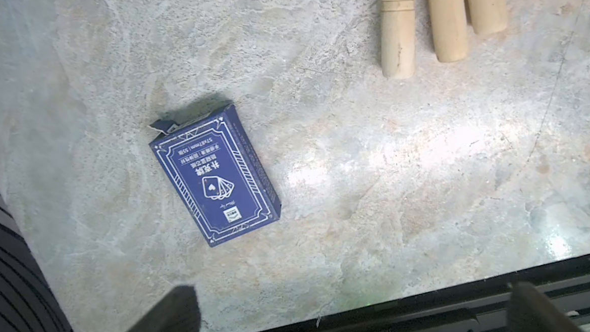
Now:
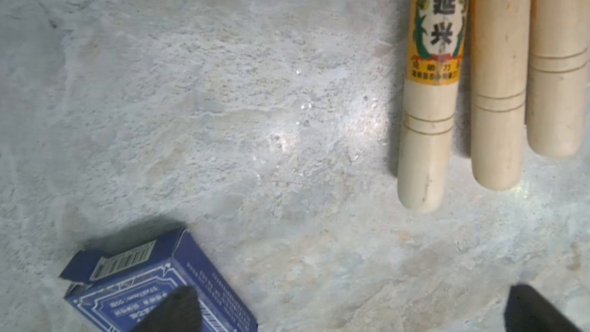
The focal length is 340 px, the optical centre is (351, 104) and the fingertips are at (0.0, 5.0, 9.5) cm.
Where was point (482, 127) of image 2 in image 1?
[435, 10]
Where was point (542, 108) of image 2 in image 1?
out of view
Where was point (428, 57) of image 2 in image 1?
out of view
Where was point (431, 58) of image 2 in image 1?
out of view
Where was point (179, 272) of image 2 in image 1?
[228, 126]
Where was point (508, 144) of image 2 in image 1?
[454, 20]
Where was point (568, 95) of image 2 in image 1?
out of view
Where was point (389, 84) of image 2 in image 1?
out of view
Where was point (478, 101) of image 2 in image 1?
out of view
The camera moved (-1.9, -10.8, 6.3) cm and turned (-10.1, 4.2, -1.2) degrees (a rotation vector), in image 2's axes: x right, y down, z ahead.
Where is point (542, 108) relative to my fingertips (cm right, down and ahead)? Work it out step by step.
Match in image 1: out of view, so can't triangulate
Depth: about 15.5 cm
Right of the camera = (x - centre x) * depth / focal length = (542 - 351) * 15.5 / 340 = 8.7 cm
Down from the camera = (y - centre y) * depth / focal length = (108 - 104) * 15.5 / 340 = 0.2 cm
From the fingertips = (right, down, depth) - fingertips = (8.7, 0.2, 15.5) - (0.0, 5.0, 9.5) = (8.7, -4.8, 6.0) cm
Between the fingers? no
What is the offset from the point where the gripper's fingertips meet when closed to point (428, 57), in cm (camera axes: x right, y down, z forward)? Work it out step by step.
Match in image 1: out of view, so can't triangulate
Depth: about 13.6 cm
Right of the camera: about 3.1 cm
Down from the camera: about -1.7 cm
From the fingertips = (right, down, depth) - fingertips = (3.1, -1.7, 13.6) - (0.0, 5.0, 9.5) = (3.1, -6.7, 4.1) cm
Between the fingers? no
